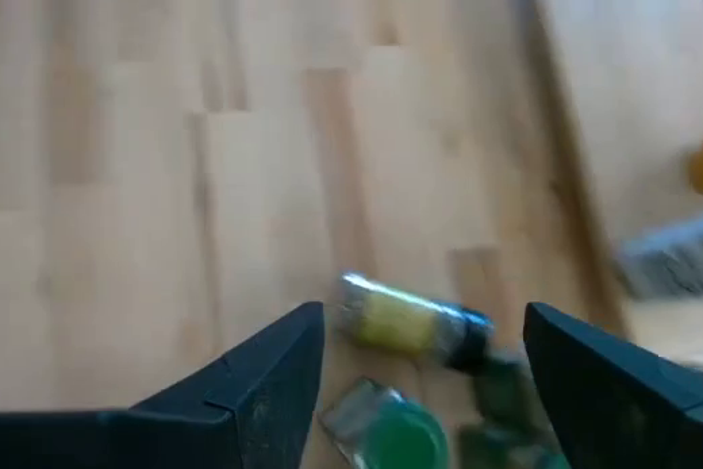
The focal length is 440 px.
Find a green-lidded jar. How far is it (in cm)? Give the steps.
Position in the image: (384, 431)
Endpoints: (351, 463), (430, 414)
Size in pixels = √((430 − 351)² + (463 − 414)²) = 93 px
Physical size ≈ 4.2 cm
Depth = focal length × physical size ÷ size in pixels = 440 × 4.2 ÷ 93 = 19.9 cm
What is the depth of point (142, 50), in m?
0.31
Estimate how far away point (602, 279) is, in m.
0.37
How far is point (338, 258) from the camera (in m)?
0.32
